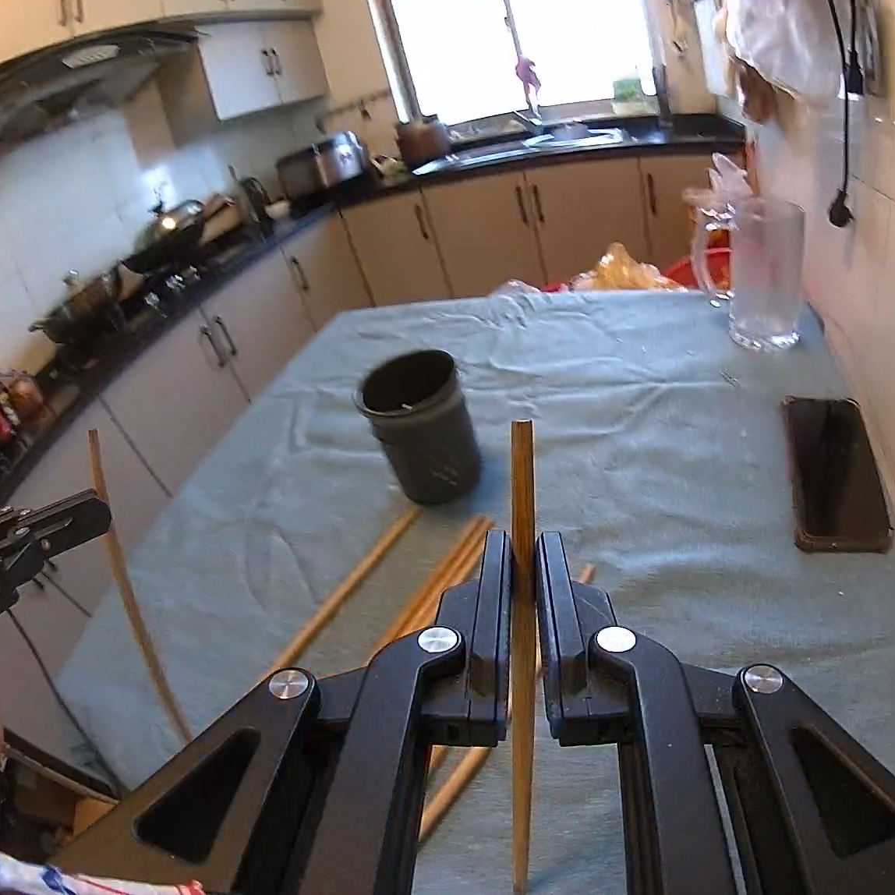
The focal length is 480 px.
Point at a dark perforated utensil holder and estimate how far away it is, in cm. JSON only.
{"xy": [421, 383], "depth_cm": 37.7}
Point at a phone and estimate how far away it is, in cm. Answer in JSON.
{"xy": [836, 488], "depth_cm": 29.7}
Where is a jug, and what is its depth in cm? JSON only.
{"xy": [767, 228], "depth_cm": 38.4}
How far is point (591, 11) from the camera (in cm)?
140.2
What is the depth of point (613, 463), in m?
0.38
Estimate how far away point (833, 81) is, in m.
0.40
